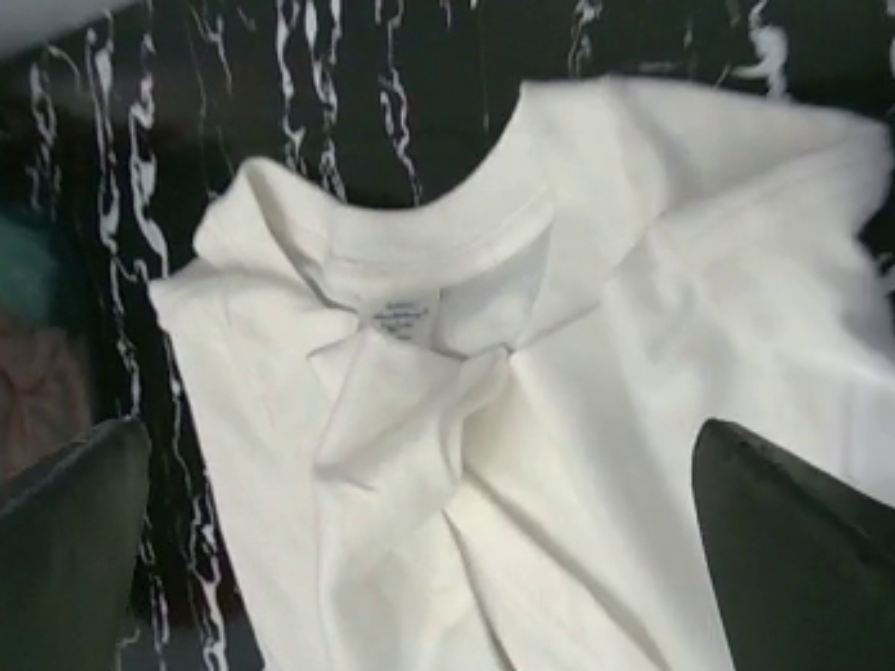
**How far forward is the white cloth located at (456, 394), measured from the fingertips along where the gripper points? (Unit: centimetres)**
8.7 cm.

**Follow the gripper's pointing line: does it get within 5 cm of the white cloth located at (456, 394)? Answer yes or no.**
No.

